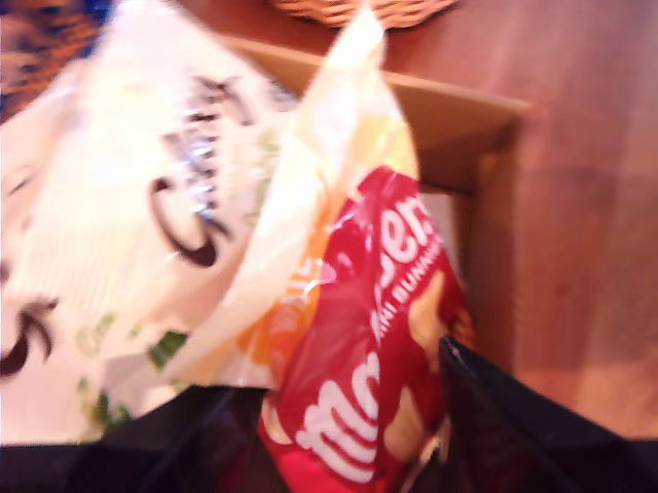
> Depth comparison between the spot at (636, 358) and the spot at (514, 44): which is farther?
The spot at (514, 44) is further.
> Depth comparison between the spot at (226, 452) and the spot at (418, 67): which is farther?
The spot at (418, 67) is further.
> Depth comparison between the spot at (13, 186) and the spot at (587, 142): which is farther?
The spot at (587, 142) is further.
